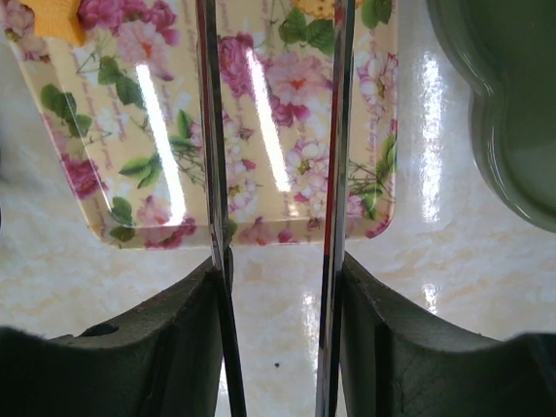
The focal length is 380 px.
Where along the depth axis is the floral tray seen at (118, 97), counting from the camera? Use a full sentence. The camera's distance to the floral tray comes out to 23.5 cm.
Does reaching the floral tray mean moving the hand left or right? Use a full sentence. To center on the floral tray, the arm must translate left.
